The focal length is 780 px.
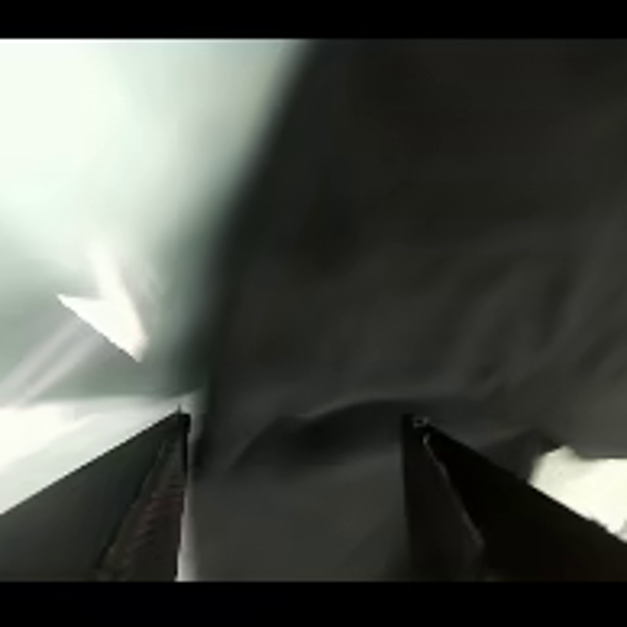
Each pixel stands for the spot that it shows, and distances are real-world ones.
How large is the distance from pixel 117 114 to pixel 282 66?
31mm

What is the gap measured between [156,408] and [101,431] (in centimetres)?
1.3

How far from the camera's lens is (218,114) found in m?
0.139

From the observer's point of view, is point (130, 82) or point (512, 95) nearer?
point (130, 82)

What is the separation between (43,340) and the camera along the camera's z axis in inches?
5.89

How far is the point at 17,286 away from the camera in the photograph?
0.138 m

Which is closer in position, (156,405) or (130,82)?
(130,82)

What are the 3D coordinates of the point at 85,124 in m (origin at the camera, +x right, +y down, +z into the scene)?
(-0.037, -0.031, 0.126)

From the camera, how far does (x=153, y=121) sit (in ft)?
0.435

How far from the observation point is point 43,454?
0.170 m

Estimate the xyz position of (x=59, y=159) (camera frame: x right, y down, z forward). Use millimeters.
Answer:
(-42, -25, 128)

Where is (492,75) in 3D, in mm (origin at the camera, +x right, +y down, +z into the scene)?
(40, -53, 174)

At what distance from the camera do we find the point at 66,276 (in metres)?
0.143

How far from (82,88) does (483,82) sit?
0.299 ft

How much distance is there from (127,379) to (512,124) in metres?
0.109

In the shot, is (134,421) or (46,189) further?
(134,421)

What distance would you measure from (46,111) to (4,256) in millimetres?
27

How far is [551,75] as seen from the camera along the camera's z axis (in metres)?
0.185

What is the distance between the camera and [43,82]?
0.118 metres

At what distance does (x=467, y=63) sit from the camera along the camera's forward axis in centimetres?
16.6

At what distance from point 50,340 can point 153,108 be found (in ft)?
0.166
